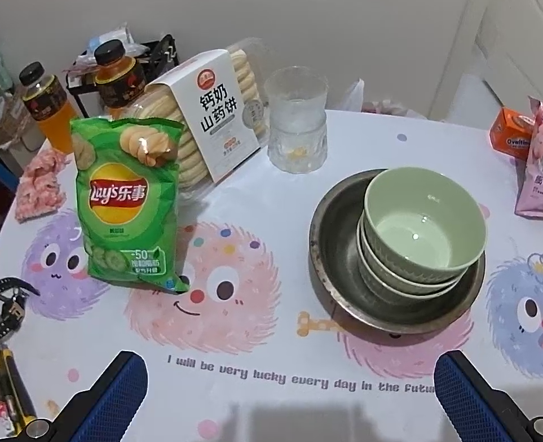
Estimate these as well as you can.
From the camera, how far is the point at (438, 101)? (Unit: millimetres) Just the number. 1093
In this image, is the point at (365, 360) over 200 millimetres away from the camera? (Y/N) Y
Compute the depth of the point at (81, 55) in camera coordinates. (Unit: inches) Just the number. 36.8
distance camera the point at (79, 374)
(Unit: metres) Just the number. 0.326
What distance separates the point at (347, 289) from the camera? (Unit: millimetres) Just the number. 344
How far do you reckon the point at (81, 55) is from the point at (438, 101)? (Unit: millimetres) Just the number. 1233
